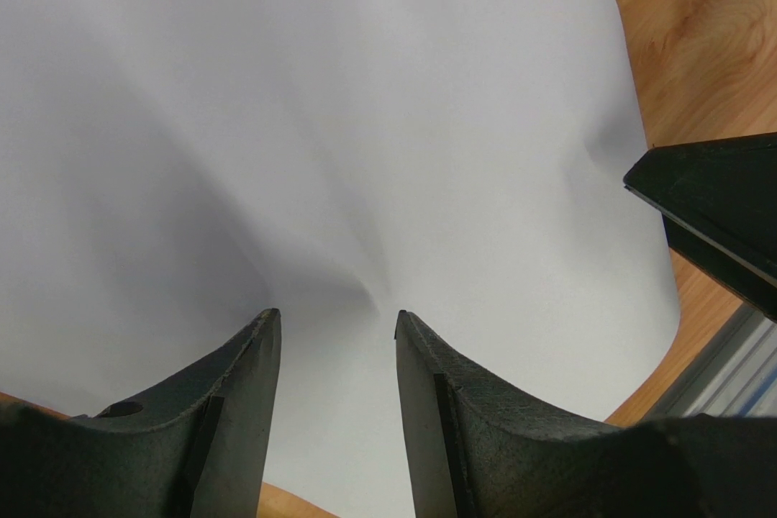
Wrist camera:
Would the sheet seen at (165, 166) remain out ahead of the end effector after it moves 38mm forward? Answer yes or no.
no

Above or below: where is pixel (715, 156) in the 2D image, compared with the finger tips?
above

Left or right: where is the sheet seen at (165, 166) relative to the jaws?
left

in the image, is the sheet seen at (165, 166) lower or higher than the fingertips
higher

